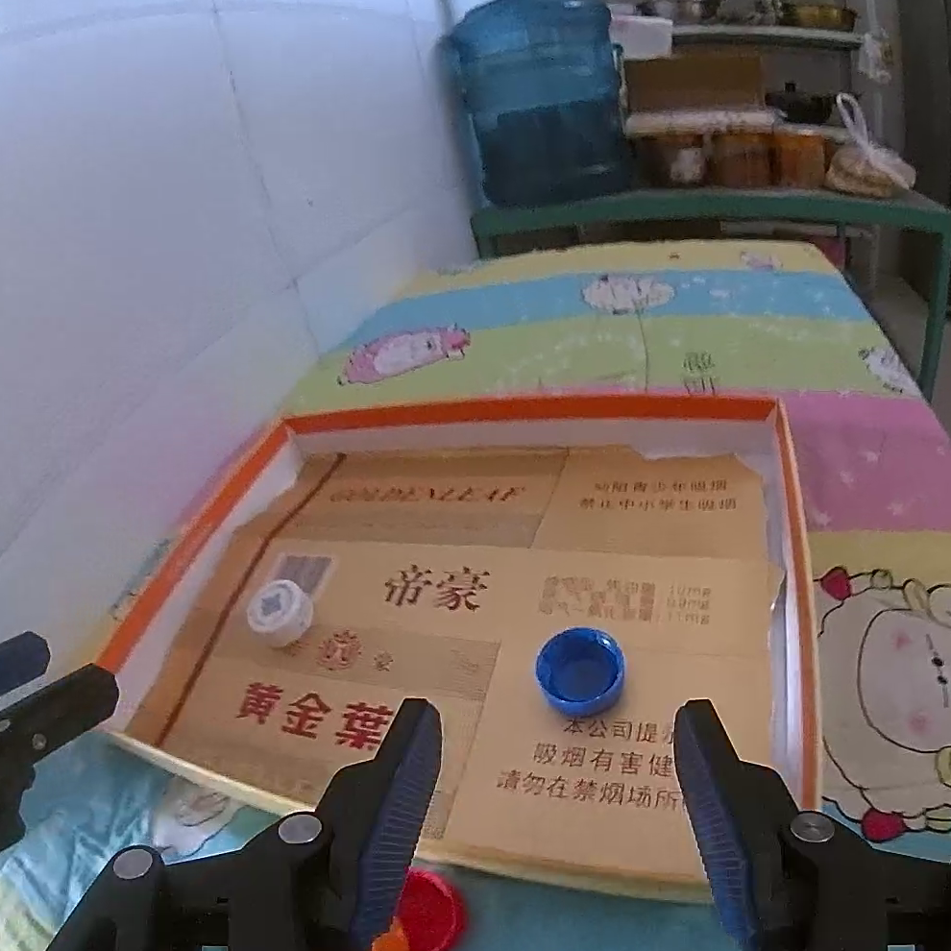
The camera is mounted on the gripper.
How much jaw opening does the blue cap seen at 580,667 require? Reply in plain English.
Best guess: 1.2 inches.
Of the red cap seen at 434,912 and the cloth, which sits deeper in the scene? Reply in plain English.
It would be the cloth.
Between the blue cap seen at 580,667 and the red cap seen at 434,912, what's the distance? Reply in plain English.
The distance is about 3.9 inches.
